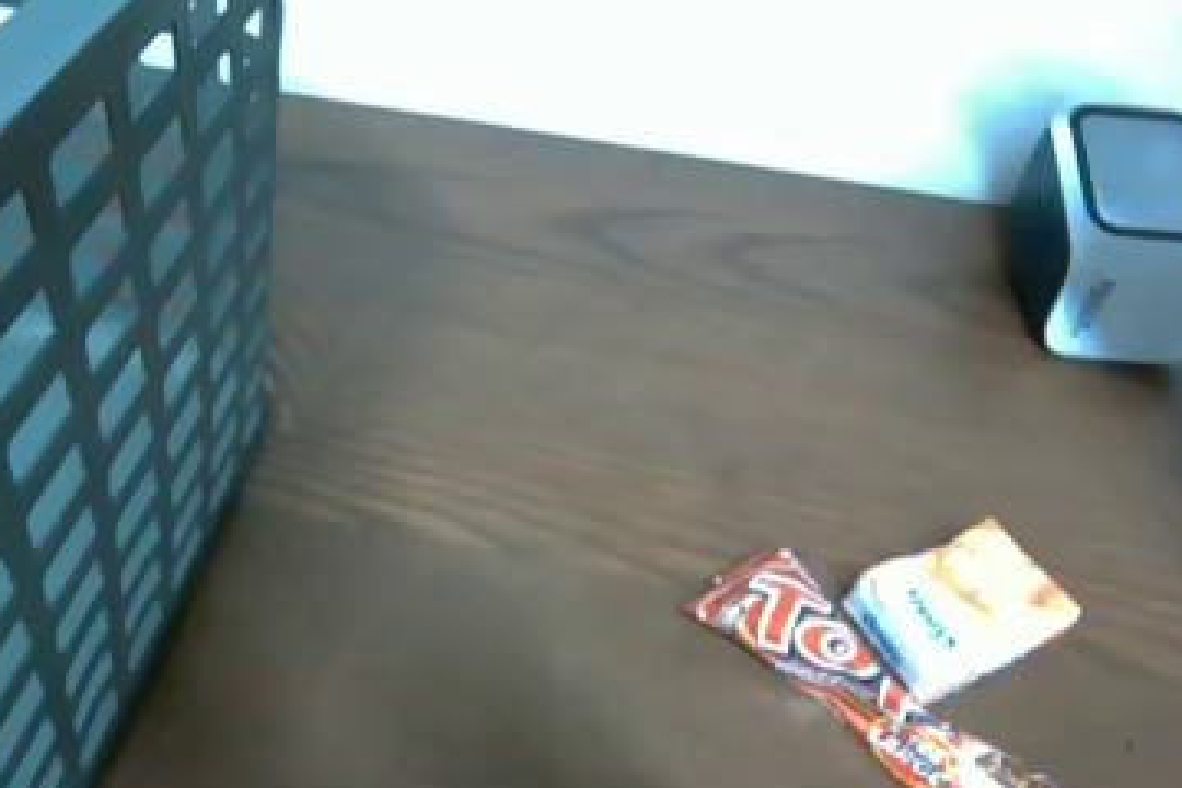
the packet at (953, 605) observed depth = 41 centimeters
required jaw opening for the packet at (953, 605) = 5 centimeters
